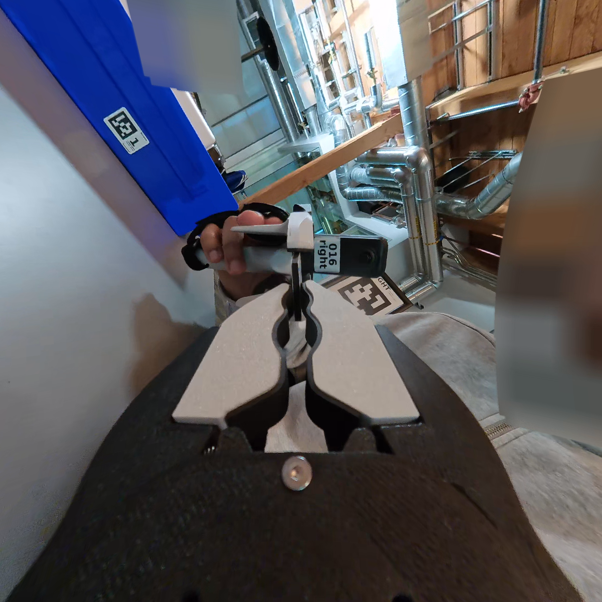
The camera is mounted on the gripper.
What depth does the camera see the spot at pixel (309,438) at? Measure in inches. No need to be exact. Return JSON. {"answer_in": 11}
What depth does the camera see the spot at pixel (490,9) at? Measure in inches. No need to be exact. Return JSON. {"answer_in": 81}
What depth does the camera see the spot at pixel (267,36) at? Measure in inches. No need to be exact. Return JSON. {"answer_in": 98}
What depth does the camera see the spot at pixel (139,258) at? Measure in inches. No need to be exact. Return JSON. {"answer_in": 9}
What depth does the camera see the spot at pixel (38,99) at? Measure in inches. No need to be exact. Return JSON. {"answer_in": 9}
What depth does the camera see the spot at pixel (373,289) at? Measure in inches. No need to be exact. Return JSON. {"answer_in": 39}
